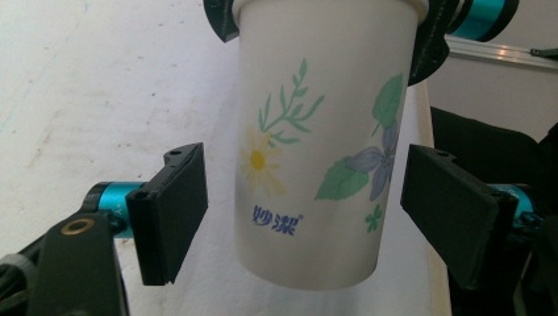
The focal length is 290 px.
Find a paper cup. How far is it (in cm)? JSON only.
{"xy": [327, 49], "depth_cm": 6.2}
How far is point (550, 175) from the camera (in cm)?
28.4
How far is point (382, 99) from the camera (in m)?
0.07
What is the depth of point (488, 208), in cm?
6.2
